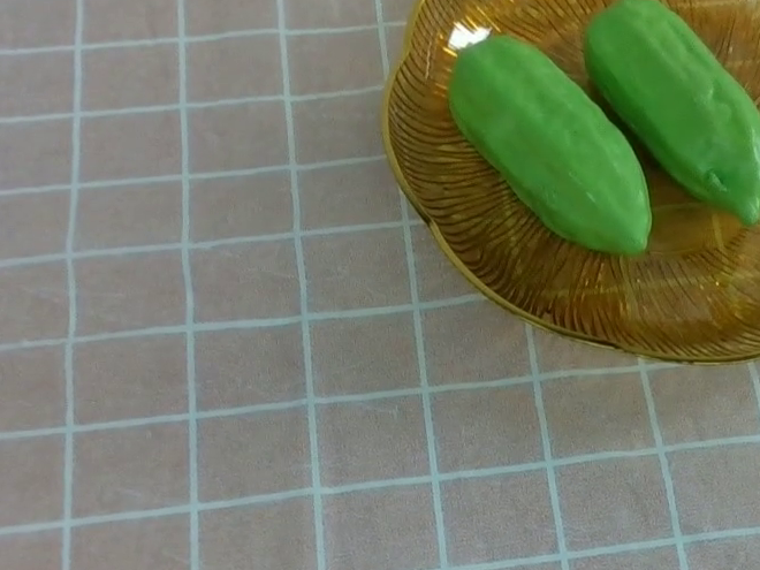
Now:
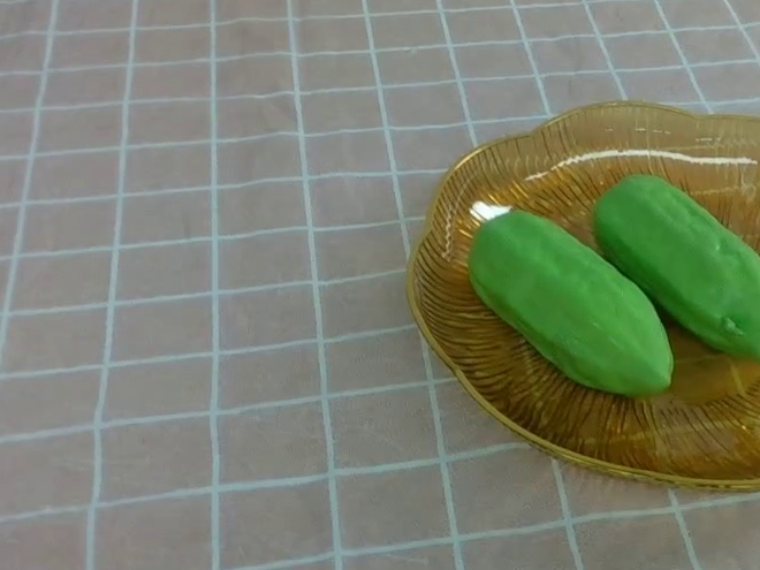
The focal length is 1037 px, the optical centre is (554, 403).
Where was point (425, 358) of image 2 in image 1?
[400, 195]
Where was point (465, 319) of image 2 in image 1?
[442, 152]
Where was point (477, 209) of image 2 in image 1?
[457, 33]
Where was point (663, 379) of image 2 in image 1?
[639, 242]
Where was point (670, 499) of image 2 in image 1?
[637, 360]
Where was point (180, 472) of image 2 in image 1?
[154, 308]
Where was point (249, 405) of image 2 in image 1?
[221, 237]
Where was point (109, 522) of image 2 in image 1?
[87, 357]
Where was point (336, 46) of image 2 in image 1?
out of view
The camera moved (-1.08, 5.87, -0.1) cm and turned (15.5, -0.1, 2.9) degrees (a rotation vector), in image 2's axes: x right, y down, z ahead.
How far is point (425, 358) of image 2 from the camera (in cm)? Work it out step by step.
In image 1: (400, 195)
Lens distortion: small
Corrected for the turn = (400, 195) rotated by (-15.5, 0.1, -2.9) degrees = (401, 486)
Shift in y = 486 - 358 = 128 px
Pixels from centre = 486 - 403 = 83 px
Depth = (focal length · move down - pixels from centre · move ahead) / shift = (1037 · 5.87 - 83 · (-0.1)) / 128 = (6087.19 - (-8.3)) / 128 = 6095.49 / 128 = 47.6 cm
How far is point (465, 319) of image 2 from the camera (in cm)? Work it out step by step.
In image 1: (442, 152)
Lens distortion: small
Corrected for the turn = (442, 152) rotated by (-15.5, 0.1, -2.9) degrees = (442, 443)
Shift in y = 443 - 319 = 124 px
Pixels from centre = 443 - 403 = 40 px
Depth = (focal length · move down - pixels from centre · move ahead) / shift = (1037 · 5.87 - 40 · (-0.1)) / 124 = (6087.19 - (-4)) / 124 = 6091.19 / 124 = 49.1 cm
